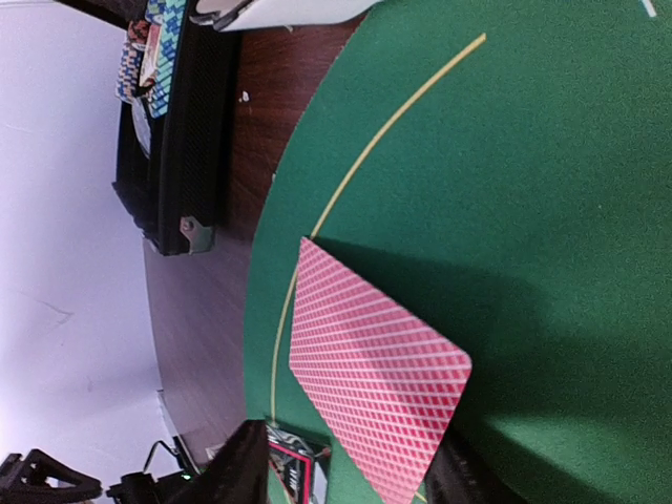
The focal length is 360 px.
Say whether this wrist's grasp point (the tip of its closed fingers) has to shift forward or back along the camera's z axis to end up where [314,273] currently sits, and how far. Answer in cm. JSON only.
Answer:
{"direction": "forward", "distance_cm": 4.0}

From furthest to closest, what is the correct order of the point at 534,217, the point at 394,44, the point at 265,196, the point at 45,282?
the point at 45,282, the point at 265,196, the point at 394,44, the point at 534,217

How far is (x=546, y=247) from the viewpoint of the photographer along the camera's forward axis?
0.228 feet

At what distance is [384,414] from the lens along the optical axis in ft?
0.316

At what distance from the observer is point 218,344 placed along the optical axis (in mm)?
250

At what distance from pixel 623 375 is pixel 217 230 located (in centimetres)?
21.8

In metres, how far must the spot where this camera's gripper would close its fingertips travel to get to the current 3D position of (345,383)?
0.025

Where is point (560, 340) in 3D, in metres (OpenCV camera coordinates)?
(0.049, 0.021, 0.068)

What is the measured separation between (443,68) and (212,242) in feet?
0.521

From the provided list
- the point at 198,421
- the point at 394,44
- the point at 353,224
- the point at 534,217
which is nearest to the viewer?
the point at 534,217

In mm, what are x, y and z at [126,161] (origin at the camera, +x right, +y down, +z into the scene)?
(-255, -105, 362)

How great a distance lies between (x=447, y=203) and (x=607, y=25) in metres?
0.059

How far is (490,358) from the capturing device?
0.272ft

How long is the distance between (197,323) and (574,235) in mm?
289

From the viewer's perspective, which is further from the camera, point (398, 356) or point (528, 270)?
point (398, 356)

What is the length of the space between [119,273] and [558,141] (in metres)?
0.612

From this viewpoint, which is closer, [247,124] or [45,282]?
[247,124]

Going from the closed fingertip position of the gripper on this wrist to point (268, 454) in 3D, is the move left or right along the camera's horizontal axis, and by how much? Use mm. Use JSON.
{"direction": "left", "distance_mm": 22}

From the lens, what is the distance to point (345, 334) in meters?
0.116

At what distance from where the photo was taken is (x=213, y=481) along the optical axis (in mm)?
62

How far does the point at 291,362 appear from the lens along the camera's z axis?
0.152 meters

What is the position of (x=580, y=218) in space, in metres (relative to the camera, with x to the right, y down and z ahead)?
(0.050, -0.006, 0.063)

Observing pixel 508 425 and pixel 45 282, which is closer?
pixel 508 425

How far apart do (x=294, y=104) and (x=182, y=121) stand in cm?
6.8

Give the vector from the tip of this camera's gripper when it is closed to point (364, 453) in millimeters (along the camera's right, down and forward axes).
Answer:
(6, 11, 11)

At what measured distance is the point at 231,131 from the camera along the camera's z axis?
0.190 metres

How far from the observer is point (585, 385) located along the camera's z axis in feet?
0.208
